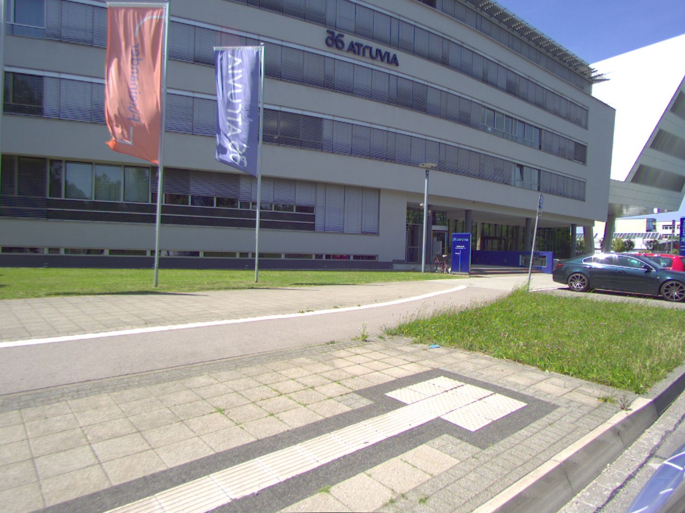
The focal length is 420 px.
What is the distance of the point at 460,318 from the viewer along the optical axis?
286 inches

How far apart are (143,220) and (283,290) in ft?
40.4

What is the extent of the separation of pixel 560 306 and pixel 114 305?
9059 mm

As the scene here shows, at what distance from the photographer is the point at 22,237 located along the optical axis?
18.4 metres

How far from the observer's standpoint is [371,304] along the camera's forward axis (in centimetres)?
937

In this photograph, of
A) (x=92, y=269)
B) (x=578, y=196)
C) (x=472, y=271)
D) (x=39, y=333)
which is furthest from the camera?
(x=578, y=196)

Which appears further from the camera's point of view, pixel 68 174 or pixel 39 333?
pixel 68 174

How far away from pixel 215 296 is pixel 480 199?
965 inches

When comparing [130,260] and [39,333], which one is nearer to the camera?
[39,333]

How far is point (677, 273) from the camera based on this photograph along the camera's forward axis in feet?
44.6

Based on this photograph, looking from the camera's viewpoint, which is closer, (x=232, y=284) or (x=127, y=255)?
(x=232, y=284)

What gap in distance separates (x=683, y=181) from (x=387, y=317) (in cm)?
6575

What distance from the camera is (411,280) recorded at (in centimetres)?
1590

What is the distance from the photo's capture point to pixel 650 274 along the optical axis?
1402 cm

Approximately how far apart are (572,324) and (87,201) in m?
19.9

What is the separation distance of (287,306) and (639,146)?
5447cm

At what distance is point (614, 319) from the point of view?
8.36m

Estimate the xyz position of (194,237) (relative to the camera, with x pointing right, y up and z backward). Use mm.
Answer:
(-7297, 929, -20737)

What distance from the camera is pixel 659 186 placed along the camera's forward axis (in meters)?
53.7

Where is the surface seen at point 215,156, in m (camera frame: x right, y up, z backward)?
(-3.71, 2.82, -12.31)

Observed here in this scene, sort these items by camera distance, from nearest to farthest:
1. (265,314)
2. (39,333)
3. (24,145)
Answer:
(39,333) → (265,314) → (24,145)

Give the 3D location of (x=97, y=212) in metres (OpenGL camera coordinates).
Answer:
(-11.29, 1.94, -19.37)

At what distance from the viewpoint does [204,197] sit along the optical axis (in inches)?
986
